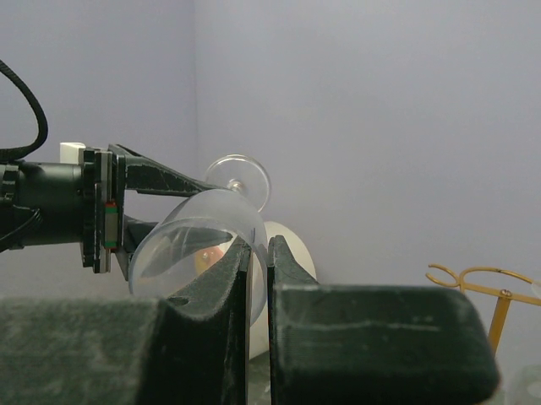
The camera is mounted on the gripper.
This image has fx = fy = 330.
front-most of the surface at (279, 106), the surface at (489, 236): surface at (489, 236)
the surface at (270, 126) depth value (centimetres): 68.7
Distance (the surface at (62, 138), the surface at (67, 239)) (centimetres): 35.6
